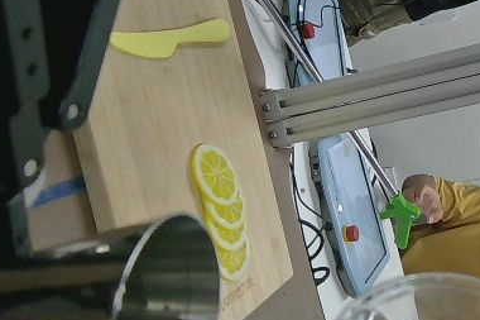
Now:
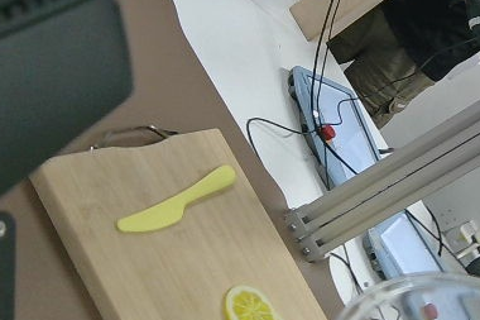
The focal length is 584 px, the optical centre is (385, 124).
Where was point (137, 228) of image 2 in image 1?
[127, 48]
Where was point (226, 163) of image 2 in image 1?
[222, 18]
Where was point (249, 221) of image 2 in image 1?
[230, 85]
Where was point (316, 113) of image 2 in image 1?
[301, 8]
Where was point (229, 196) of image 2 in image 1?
[218, 52]
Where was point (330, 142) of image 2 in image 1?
[307, 41]
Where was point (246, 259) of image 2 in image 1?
[220, 121]
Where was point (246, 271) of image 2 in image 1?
[218, 132]
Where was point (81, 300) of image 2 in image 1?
hidden
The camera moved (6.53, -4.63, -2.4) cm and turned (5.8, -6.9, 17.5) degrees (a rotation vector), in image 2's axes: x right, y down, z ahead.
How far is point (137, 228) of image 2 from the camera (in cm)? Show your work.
Same point in image 1: (127, 48)
Lens distortion: small
Corrected for the turn = (127, 48) rotated by (-5.8, 6.9, -17.5) degrees = (205, 176)
Shift in x = 205 - 137 = 68 px
Pixels from centre = 205 - 385 = -180 px
Depth = (focal length · move right - pixels from centre · move ahead) / shift = (584 · 6.53 - (-180) · (-2.4)) / 68 = (3813.52 - 432) / 68 = 3381.52 / 68 = 49.7 cm
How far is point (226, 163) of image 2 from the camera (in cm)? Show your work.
Same point in image 1: (222, 18)
Lens distortion: small
Corrected for the turn = (222, 18) rotated by (-5.8, 6.9, -17.5) degrees = (281, 121)
Shift in x = 281 - 226 = 55 px
Pixels from centre = 281 - 385 = -104 px
Depth = (focal length · move right - pixels from centre · move ahead) / shift = (584 · 6.53 - (-104) · (-2.4)) / 55 = (3813.52 - 249.6) / 55 = 3563.92 / 55 = 64.8 cm
